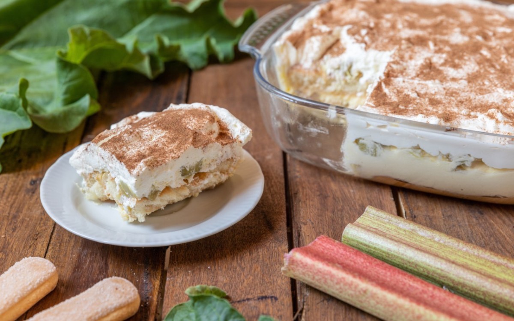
Prompt: Planning a pinch grasp on the slice of tiramisu: how wide is it?
A: 0.10 m
B: 0.15 m
C: 0.07 m
Response: C

Prompt: From the image, estimate how long the slice of tiramisu really is.
A: 0.13 m
B: 0.19 m
Response: A

Prompt: How far into the scene is the slice of tiramisu, counting from the camera?
A: 0.58 m
B: 1.85 m
C: 1.03 m
Response: A

Prompt: I'd like the real length of the white ceramic plate, please.
A: 0.16 m
B: 0.24 m
Response: A

